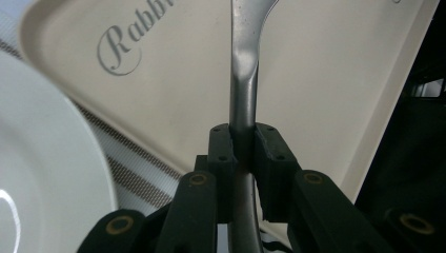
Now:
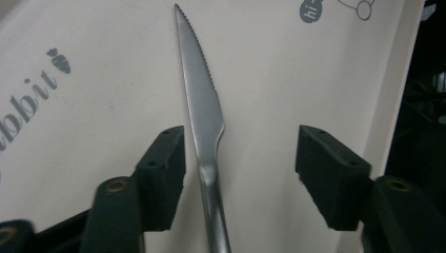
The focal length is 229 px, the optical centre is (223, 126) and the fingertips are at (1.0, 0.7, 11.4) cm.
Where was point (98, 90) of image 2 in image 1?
[208, 7]
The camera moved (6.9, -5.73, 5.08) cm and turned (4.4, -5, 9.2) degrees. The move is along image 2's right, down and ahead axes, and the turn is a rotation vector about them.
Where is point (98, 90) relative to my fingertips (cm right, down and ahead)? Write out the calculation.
Match in image 1: (208, 7)
Lens distortion: small
Without the rotation = (208, 7) rotated by (-4.4, 5, -9.2) degrees = (211, 31)
Disparity in x = 211 − 98 = 113 px
Pixels from centre = 211 − 223 = -12 px
Depth = (focal length × move right − pixels from centre × move ahead) ÷ disparity = (229 × 6.9 − (-12) × 5.08) ÷ 113 = (1580.1 − (-60.96)) ÷ 113 = 1641.06 ÷ 113 = 14.5 cm
Right of the camera = (x − centre x) × depth ÷ focal length = (98 − 223) × 14.5 ÷ 229 = -7.9 cm
Down from the camera = (y − centre y) × depth ÷ focal length = (90 − 126) × 14.5 ÷ 229 = -2.3 cm
Offset = (right, down, depth) − fingertips = (-7.9, -2.3, 14.5) − (1.0, 0.7, 11.4) = (-8.9, -3.0, 3.1) cm
If I closed now, would that point be between the fingertips? no
